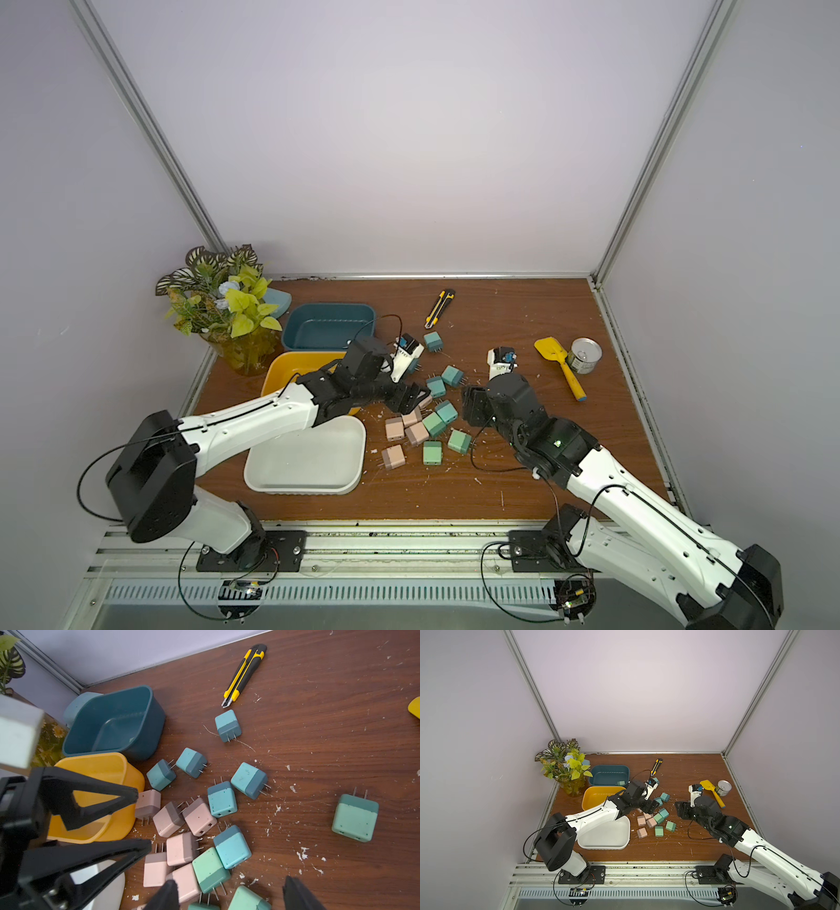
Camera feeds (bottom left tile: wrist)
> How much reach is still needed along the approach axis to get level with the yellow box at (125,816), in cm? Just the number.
22.0
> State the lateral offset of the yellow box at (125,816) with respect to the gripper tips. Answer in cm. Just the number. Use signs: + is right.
-19.1
